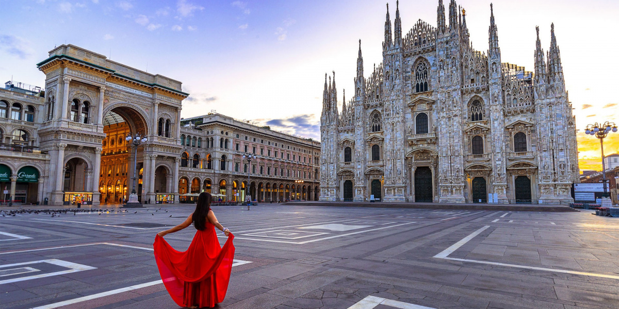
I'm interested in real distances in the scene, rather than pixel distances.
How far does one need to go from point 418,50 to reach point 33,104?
171 ft

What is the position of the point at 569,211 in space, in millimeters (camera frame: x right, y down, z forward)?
(22823, 5044, 30656)

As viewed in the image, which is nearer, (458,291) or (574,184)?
(458,291)

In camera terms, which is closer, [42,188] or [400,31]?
[42,188]

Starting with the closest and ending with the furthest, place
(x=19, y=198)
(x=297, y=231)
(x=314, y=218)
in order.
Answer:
(x=297, y=231) < (x=314, y=218) < (x=19, y=198)

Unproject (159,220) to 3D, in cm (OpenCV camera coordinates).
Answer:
(-807, 357, 1883)

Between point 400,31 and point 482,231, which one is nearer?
point 482,231

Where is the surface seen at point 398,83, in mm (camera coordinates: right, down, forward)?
(12489, -10027, 49062)

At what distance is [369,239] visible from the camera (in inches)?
435

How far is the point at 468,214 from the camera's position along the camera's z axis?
27359 mm

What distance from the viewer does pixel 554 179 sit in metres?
38.6

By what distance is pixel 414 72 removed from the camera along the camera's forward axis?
163ft

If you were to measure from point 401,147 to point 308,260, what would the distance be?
42290 mm

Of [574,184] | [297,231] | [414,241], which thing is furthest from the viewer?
[574,184]

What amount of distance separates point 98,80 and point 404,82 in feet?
134

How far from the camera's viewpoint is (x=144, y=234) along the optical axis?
12.2m

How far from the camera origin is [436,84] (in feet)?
155

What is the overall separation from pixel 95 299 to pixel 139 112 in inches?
2012

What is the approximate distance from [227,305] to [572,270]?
21.5ft

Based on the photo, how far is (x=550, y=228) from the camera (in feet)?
49.6

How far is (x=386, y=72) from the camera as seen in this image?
50469 mm

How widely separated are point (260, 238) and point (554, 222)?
1613 centimetres

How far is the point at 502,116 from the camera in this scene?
137 feet
